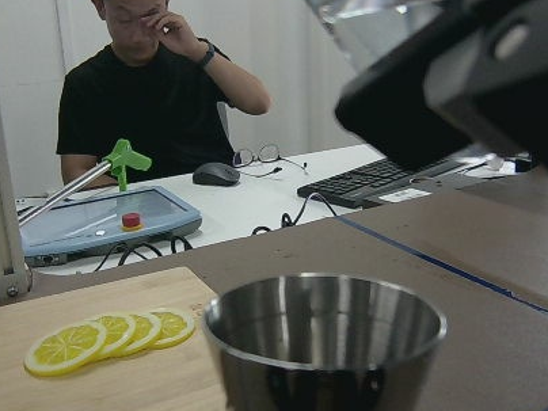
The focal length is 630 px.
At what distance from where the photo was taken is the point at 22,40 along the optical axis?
231.0 centimetres

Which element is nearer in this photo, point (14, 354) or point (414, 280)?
point (14, 354)

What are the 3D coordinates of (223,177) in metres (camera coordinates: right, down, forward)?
(-0.107, -0.060, 1.328)

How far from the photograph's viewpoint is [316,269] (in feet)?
2.088

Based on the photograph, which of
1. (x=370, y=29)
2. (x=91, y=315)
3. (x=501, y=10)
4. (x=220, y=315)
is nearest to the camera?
(x=501, y=10)

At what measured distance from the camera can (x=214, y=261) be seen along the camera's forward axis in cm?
66.6

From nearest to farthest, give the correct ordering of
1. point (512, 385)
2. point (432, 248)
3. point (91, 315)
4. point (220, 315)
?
point (220, 315) < point (512, 385) < point (91, 315) < point (432, 248)

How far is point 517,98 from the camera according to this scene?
74mm

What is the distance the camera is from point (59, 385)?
0.416 m

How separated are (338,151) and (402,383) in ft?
4.873

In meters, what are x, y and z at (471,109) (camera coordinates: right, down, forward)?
(0.026, -0.013, 0.084)

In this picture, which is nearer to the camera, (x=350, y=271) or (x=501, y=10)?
(x=501, y=10)

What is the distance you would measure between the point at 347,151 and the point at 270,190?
39.9 centimetres

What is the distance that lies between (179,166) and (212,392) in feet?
4.375

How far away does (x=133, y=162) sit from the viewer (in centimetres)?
125.3

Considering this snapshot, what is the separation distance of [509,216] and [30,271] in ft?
1.808

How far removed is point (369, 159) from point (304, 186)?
278 millimetres

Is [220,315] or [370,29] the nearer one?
[370,29]

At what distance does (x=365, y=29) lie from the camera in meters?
0.130

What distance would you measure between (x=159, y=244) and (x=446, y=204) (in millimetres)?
447

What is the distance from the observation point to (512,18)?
8.3 cm

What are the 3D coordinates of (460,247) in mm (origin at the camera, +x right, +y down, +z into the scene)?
(201, 45, 682)

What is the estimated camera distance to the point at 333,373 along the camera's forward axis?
0.471 ft
